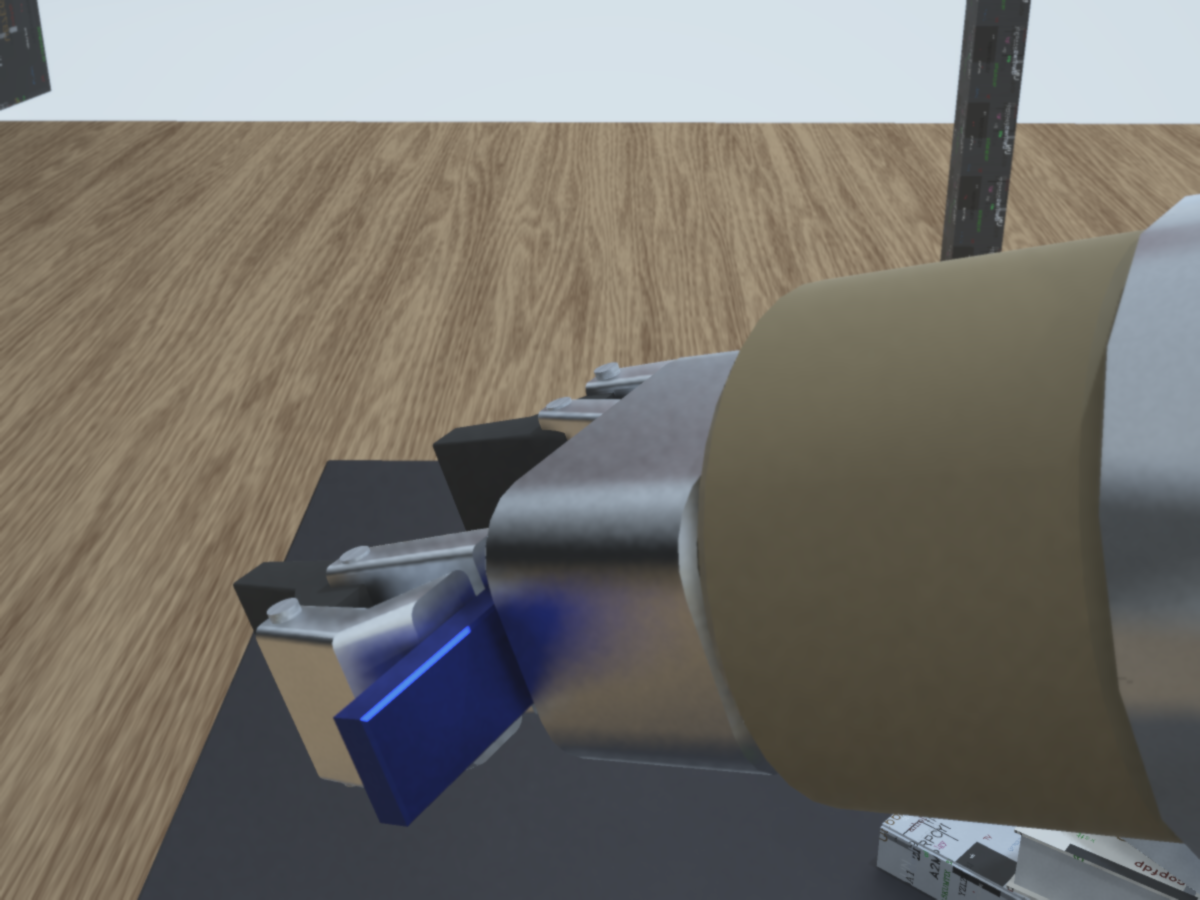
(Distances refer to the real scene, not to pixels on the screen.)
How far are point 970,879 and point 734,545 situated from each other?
1.144 feet

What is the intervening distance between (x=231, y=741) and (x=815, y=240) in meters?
2.969

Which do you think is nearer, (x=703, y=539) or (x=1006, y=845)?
(x=703, y=539)

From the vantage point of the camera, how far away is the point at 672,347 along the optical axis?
277.5cm

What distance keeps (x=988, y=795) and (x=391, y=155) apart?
413.5 centimetres

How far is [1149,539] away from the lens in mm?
135

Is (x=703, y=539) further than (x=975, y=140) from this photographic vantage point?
No

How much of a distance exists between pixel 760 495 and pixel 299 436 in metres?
2.298

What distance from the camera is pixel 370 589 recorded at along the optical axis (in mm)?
211

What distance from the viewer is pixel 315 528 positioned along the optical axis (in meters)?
0.725

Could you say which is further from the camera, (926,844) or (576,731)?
(926,844)

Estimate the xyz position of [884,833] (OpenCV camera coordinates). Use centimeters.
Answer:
(9.6, 12.9, 49.4)

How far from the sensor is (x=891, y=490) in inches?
6.09

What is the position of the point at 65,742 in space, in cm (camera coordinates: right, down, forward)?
(-59.9, 32.8, 165.0)

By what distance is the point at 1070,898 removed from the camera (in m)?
0.413

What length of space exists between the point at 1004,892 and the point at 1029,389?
1.179 feet

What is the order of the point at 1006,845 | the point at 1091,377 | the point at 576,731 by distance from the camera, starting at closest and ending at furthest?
the point at 1091,377
the point at 576,731
the point at 1006,845

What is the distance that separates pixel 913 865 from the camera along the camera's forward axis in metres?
0.490

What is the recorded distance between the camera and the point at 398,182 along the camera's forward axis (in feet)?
12.742

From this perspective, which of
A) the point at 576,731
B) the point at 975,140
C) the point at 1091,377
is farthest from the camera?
the point at 975,140

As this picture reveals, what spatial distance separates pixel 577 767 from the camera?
55.1cm

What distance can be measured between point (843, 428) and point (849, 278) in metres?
0.031

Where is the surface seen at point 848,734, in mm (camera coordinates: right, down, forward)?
(28, 32, 165)
